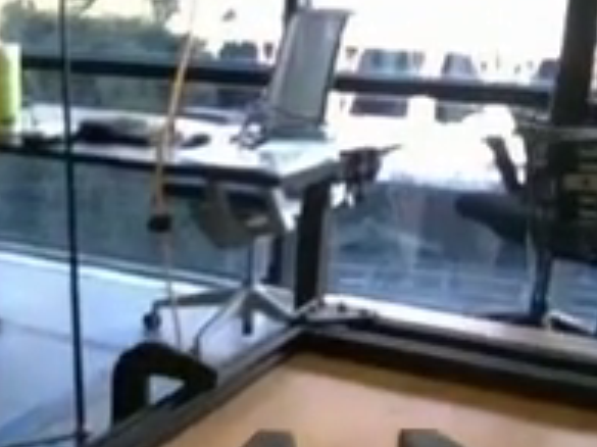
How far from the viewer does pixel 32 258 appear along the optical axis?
4.001 meters

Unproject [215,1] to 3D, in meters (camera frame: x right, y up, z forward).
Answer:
(-0.286, 0.743, 3.403)

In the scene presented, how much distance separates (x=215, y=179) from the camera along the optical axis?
2.154 m

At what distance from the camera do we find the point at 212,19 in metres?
3.422

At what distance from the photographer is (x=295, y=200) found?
2458 mm

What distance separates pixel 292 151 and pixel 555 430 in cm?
169.1

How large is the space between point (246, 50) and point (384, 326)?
2632 millimetres

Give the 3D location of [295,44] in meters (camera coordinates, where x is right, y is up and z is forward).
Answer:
(-0.016, 0.521, 2.974)

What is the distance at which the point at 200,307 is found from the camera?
3297 millimetres

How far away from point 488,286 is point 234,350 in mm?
2550

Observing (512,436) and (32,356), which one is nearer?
(512,436)

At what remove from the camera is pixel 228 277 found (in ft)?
11.329

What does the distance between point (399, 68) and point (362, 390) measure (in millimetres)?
2563

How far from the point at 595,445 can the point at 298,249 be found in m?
1.816

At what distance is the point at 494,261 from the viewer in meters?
3.212

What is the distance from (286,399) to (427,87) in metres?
2.569

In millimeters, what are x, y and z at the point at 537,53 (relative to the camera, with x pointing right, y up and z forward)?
(704, 500, 3063)

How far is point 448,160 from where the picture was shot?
127.01 inches

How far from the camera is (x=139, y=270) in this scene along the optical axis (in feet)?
12.116
